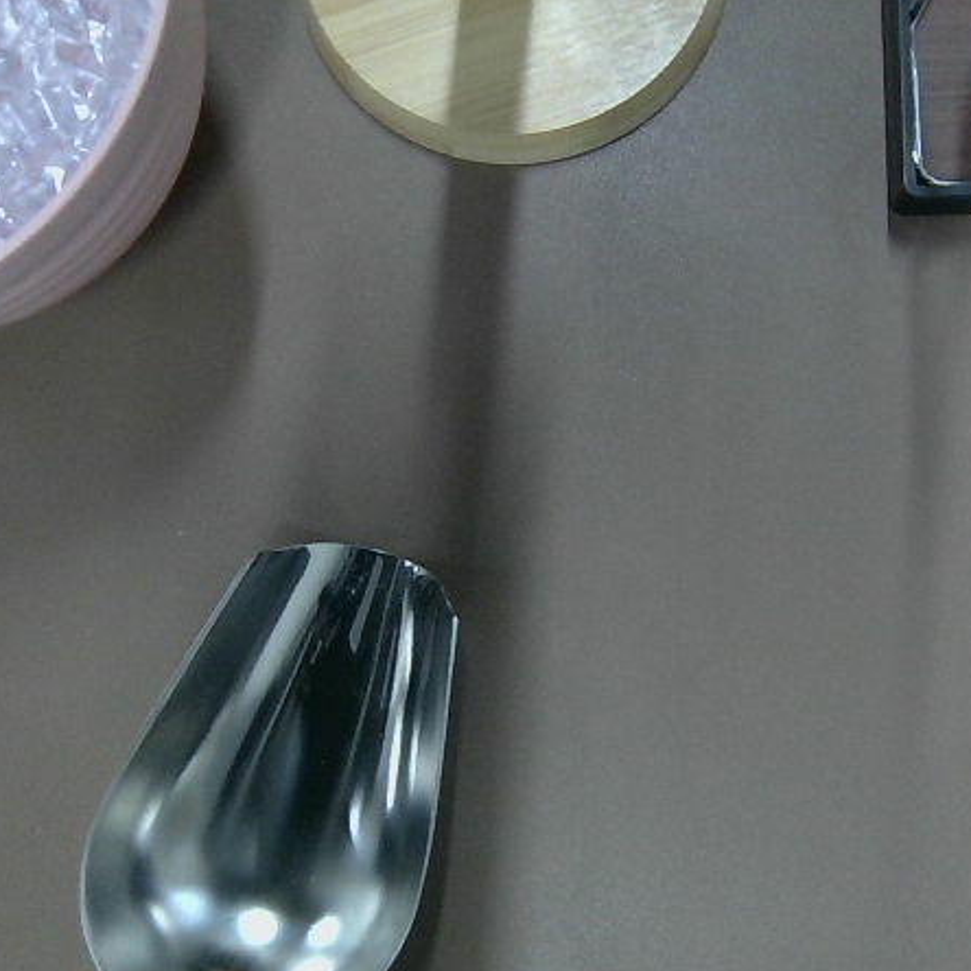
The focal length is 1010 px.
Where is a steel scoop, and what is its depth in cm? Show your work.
Location: (281, 794)
Endpoints: (149, 721), (426, 875)
Size in the image = √((426 - 149)² + (875 - 721)²) = 317 px
Actual size ≈ 9.6 cm
Depth = focal length · actual size / size in the image = 1010 · 9.6 / 317 = 30.6 cm
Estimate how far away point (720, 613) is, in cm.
33.9
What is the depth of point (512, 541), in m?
0.34
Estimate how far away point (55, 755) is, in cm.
33.4
